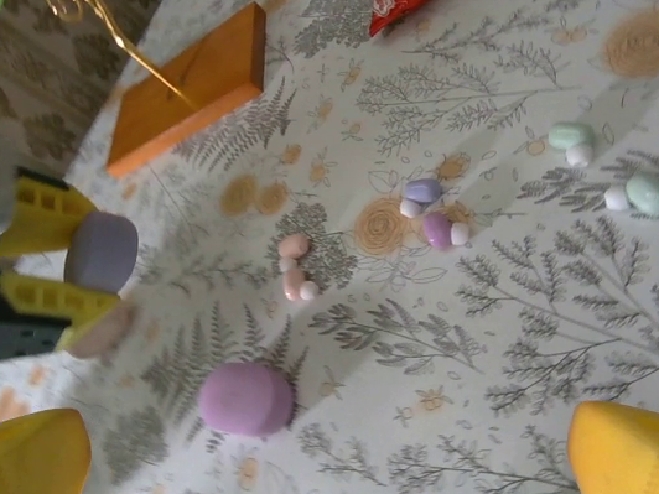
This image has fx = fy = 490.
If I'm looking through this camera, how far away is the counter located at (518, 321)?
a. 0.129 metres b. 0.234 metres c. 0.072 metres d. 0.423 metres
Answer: b
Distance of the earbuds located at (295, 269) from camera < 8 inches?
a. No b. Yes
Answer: a
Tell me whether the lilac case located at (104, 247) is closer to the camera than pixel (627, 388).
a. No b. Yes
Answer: a
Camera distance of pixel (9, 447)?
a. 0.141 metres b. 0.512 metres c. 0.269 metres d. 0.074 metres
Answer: d
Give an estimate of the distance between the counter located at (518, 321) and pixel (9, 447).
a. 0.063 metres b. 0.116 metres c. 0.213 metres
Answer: c
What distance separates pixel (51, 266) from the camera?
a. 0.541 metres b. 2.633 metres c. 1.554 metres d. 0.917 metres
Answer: a
